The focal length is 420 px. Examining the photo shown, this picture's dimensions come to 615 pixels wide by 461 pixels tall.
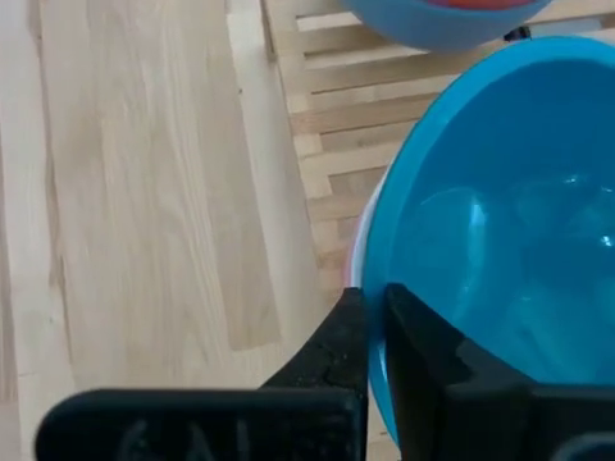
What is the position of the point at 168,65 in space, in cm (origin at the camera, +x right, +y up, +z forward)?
(-14.3, 17.0, 43.1)

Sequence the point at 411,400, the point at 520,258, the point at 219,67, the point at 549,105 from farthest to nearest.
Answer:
the point at 219,67 → the point at 520,258 → the point at 549,105 → the point at 411,400

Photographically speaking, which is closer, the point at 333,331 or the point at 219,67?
the point at 333,331

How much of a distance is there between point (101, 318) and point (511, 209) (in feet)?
1.186

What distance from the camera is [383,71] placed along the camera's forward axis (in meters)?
0.255

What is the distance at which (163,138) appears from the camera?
0.418 m

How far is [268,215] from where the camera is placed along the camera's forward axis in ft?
1.334

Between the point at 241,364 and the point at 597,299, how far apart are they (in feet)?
0.987

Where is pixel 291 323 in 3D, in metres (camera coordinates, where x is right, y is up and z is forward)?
(-0.015, -0.087, 0.389)

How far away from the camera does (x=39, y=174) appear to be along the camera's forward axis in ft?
1.336

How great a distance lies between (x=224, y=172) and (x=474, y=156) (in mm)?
302

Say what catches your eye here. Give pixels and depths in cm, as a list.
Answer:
- blue bowl (556, 218): 16.4 cm

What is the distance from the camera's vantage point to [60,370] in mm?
376

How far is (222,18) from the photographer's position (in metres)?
0.443

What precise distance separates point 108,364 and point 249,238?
0.554 ft

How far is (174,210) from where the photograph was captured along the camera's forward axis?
1.329 feet

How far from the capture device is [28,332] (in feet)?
1.252

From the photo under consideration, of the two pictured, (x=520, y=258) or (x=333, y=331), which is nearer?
(x=333, y=331)
